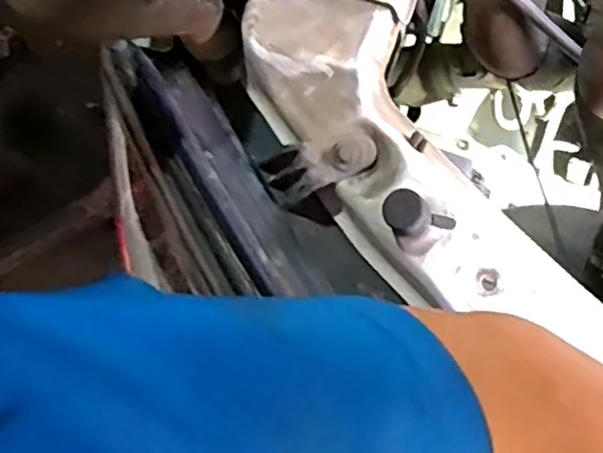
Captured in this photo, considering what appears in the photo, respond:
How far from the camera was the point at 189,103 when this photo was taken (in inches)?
16.58

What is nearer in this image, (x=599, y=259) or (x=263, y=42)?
(x=263, y=42)

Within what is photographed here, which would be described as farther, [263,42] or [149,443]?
[263,42]

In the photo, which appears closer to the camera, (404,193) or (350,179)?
(404,193)

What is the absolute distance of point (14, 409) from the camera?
15.3 centimetres

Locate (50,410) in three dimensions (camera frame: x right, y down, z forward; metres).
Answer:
(-0.048, 0.035, 0.157)

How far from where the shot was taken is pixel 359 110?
374 millimetres

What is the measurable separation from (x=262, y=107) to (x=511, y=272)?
0.19 m

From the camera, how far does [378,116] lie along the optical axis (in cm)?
37.3

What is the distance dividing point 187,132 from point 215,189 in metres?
0.05

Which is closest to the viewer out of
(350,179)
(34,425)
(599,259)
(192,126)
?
(34,425)

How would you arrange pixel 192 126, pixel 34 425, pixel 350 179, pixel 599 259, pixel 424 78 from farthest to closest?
1. pixel 424 78
2. pixel 599 259
3. pixel 192 126
4. pixel 350 179
5. pixel 34 425

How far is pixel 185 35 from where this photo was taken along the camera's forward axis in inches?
16.15

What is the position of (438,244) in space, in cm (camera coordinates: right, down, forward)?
(7.1, 0.9, 33.7)

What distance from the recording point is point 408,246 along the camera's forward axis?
343 millimetres

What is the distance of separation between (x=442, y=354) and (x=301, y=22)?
9.97 inches

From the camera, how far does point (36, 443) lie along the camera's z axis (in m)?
0.15

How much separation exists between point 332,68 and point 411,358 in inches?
8.87

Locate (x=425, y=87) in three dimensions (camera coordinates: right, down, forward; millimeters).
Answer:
(142, -159, 738)

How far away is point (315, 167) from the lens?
0.38 metres

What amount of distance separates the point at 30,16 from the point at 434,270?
0.758ft

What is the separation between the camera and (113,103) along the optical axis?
1.502ft

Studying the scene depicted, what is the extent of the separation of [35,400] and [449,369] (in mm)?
110
